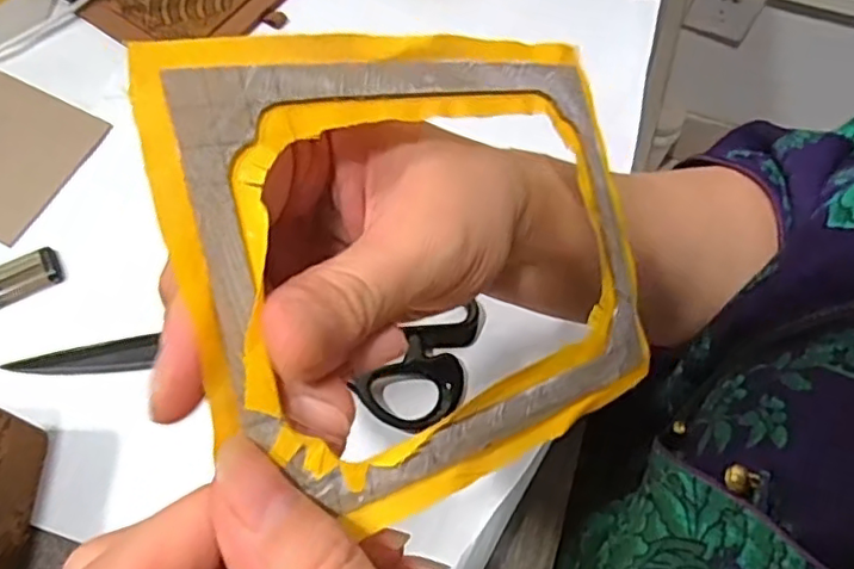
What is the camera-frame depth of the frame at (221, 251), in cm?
18.1
